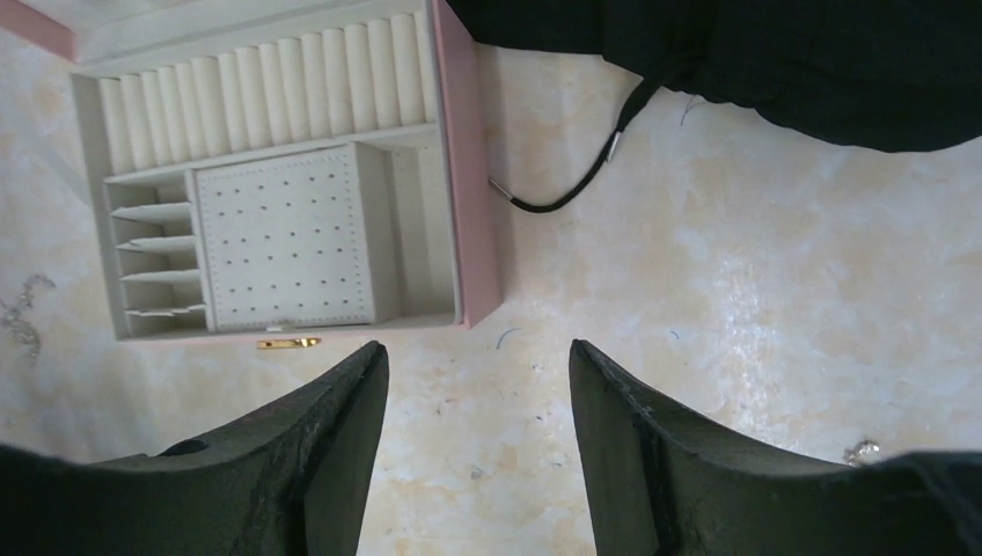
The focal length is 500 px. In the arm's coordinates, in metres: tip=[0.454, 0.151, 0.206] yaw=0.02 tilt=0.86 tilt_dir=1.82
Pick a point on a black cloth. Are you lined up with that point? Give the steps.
Black cloth: pixel (754, 70)
Where the gripper would land if lowered vertically: (553, 302)
Gap right in the image ≈ 0.100 m
Gap up in the image ≈ 0.117 m
Image right, in the arm's axes = (cos(yaw), sin(yaw)) = (cos(0.02), sin(0.02)) = (1.000, 0.020)
Image up, in the arm's axes = (-sin(yaw), cos(yaw)) = (-0.020, 1.000)
Move = gap right × image right + gap up × image up = 0.100 × (1.000, 0.020) + 0.117 × (-0.020, 1.000) = (0.098, 0.119) m
New position = tip + move = (0.454, 0.151) + (0.098, 0.119) = (0.552, 0.270) m
Length of the move = √(0.098² + 0.119²) = 0.154 m
Lined up (within 0.02 m)? 0.154 ≥ 0.02, so no
